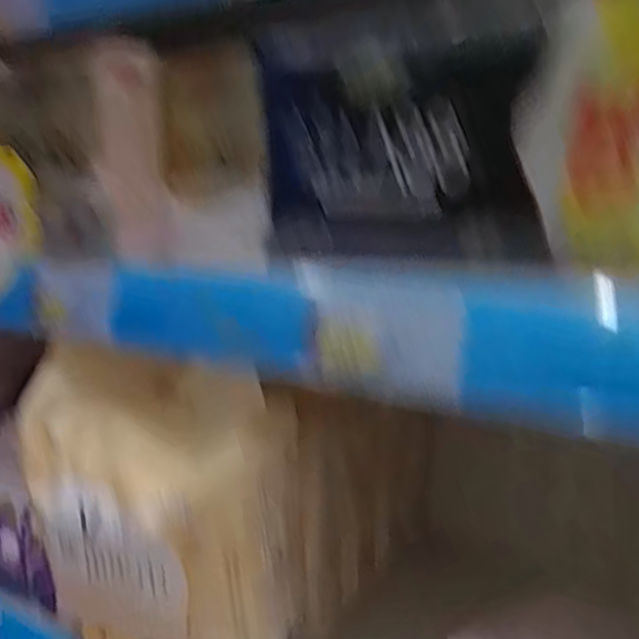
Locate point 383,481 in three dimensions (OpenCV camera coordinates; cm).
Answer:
(4.8, 12.2, 46.9)

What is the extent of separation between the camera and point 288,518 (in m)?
0.313

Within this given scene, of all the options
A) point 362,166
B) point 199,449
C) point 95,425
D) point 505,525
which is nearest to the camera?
point 362,166

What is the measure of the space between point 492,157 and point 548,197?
0.024 metres

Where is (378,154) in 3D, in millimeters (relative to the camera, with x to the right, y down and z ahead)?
(22, -62, 247)

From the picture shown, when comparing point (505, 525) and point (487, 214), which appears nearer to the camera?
point (487, 214)

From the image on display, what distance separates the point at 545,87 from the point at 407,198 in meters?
0.058

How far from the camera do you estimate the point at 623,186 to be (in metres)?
0.206

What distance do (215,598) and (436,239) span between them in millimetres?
199

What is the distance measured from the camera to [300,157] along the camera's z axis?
0.896ft

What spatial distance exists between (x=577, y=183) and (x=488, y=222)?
0.103 feet

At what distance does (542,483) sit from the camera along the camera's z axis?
19.52 inches

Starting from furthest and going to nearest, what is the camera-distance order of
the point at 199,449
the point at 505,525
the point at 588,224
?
the point at 505,525 → the point at 199,449 → the point at 588,224

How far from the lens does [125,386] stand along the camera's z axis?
0.326m

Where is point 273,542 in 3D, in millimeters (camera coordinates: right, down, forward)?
(-22, 108, 301)

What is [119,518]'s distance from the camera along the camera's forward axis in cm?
29.8

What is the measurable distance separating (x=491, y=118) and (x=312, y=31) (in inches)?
3.18

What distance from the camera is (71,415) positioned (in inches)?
13.25

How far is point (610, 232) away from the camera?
207 millimetres

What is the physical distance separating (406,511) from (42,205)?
0.342 metres

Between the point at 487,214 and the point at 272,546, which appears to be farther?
the point at 272,546

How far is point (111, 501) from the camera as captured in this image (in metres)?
0.302

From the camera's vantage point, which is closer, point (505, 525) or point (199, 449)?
point (199, 449)
